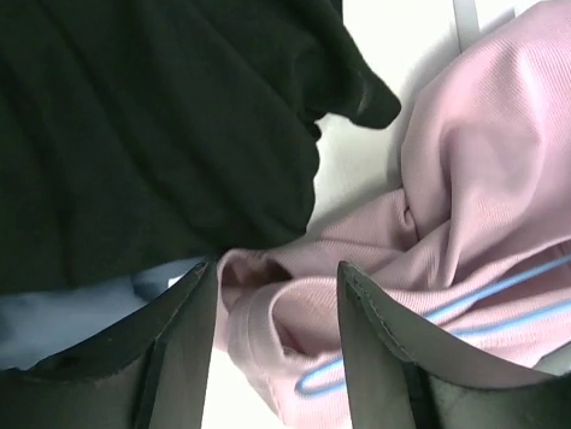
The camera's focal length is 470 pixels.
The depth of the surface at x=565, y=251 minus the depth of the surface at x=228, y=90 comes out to 77mm.
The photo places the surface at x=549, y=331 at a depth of 260mm.
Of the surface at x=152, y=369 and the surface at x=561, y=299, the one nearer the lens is the surface at x=152, y=369.
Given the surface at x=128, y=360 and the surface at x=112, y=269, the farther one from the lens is the surface at x=112, y=269.
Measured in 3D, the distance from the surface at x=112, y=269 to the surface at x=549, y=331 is 232mm.
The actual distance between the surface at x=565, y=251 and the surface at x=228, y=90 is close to 217mm.
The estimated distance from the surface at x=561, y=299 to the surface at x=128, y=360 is 244mm.
